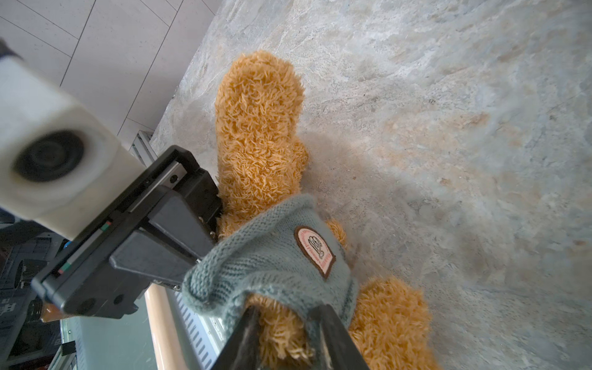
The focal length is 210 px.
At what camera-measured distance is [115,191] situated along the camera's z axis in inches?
4.66

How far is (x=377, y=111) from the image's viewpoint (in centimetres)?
25.1

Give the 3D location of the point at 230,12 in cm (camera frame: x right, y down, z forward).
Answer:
(-12.0, -38.1, 45.4)

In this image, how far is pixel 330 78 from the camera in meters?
0.293

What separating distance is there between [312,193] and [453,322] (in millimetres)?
182

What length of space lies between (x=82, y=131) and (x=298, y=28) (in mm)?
376

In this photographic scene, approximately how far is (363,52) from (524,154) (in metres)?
0.201

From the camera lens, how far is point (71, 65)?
1.447 ft

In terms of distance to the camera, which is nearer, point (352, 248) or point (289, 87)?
point (289, 87)

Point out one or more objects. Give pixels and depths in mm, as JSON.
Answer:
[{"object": "grey-green knitted sweater", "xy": [265, 256], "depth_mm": 111}]

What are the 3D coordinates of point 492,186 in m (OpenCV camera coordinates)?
(0.186, -0.011, 0.187)

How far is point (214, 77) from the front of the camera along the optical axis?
1.448 feet

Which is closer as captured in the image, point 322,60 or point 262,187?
point 262,187

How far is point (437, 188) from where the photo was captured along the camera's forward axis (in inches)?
8.16

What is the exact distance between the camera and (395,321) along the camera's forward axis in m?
0.138

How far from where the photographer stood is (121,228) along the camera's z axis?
0.366 feet

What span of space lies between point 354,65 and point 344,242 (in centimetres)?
21.9

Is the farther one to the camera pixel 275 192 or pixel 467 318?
pixel 467 318
